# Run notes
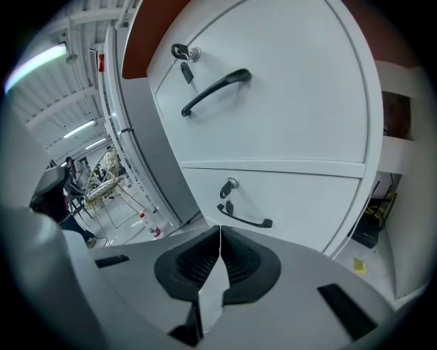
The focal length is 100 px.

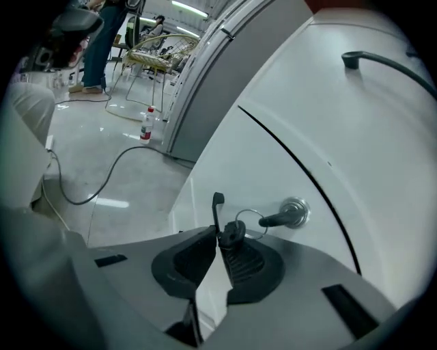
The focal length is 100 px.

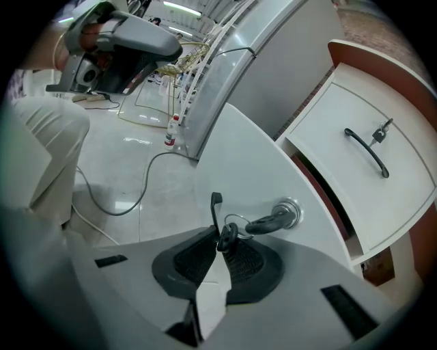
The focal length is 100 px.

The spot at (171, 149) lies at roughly 655 millimeters from the camera.
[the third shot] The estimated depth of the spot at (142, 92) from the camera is 1126 millimeters.
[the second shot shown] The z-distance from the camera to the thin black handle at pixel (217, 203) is 128 millimeters.
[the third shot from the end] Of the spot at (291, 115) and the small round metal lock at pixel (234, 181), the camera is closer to the spot at (291, 115).
